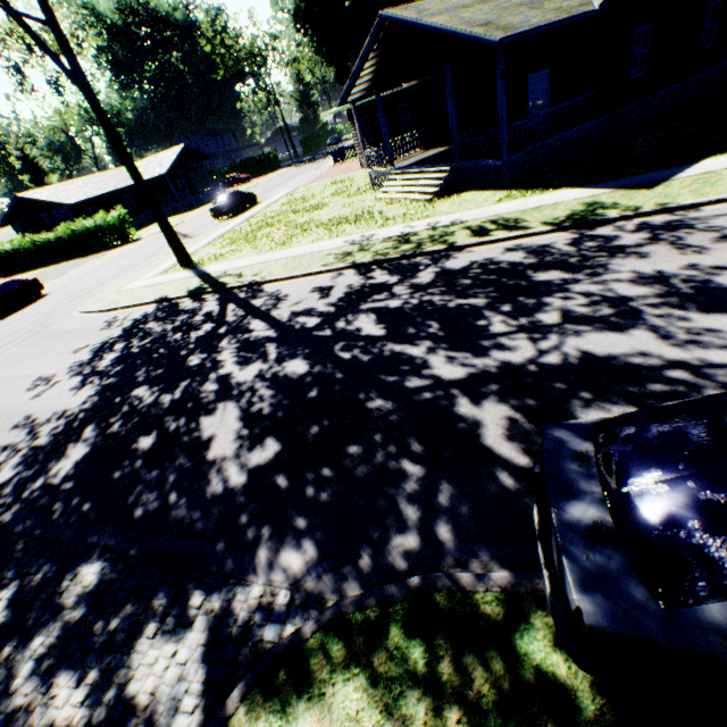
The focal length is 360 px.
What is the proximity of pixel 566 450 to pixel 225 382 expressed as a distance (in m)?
6.71

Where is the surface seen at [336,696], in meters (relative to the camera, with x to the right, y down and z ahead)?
(-0.22, 2.72, 2.97)

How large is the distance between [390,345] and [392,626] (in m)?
4.78

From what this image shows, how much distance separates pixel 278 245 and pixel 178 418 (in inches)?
451

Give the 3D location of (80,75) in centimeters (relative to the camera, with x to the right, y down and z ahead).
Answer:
(-1089, -1106, 1396)

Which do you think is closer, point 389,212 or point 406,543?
point 406,543

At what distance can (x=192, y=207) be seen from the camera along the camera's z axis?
156 feet

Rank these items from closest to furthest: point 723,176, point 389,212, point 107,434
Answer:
point 107,434, point 723,176, point 389,212

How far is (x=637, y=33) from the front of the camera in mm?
19766

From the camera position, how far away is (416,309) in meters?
8.15

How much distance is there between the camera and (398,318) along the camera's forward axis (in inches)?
316

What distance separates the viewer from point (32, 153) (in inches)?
2446

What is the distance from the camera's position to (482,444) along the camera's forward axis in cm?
471

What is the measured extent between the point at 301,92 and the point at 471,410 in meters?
96.0

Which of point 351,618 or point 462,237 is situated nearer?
point 351,618

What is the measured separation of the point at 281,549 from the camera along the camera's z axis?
427 cm

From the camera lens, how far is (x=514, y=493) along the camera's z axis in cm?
407

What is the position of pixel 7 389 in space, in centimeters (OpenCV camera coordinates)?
(-1100, 79, 1123)

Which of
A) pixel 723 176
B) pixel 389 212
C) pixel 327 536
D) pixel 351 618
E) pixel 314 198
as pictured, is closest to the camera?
pixel 351 618

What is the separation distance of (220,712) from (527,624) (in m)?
2.70

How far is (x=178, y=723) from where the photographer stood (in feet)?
10.4

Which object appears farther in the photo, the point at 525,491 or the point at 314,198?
the point at 314,198

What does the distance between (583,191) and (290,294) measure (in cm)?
953
